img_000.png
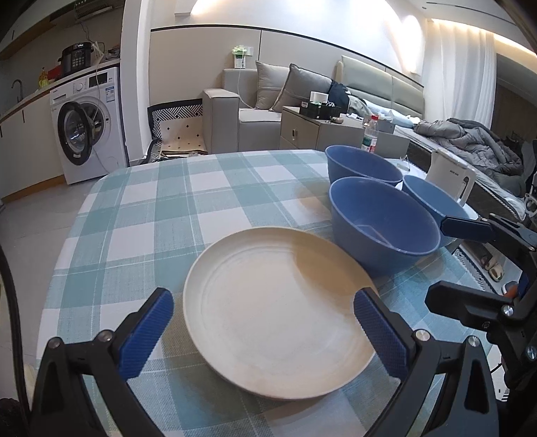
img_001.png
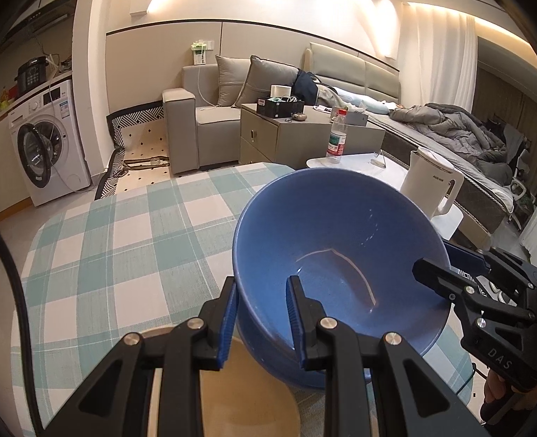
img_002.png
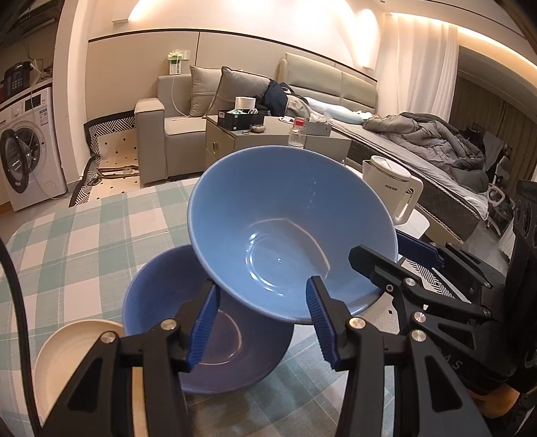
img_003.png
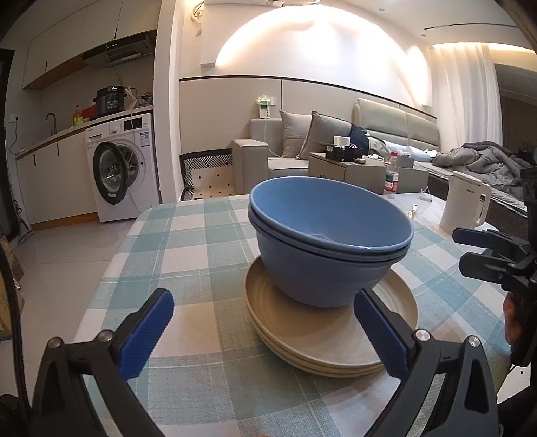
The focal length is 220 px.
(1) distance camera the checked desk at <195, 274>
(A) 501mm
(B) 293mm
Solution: B
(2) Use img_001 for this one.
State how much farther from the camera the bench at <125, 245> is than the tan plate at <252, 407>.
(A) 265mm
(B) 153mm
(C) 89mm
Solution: B
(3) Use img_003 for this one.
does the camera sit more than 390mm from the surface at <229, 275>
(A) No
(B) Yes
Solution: A
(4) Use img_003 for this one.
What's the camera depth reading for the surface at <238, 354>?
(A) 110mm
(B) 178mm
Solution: B
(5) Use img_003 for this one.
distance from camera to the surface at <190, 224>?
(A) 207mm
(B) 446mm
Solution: B
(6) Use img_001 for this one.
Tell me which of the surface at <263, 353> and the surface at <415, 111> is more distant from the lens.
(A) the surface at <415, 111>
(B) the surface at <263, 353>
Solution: A
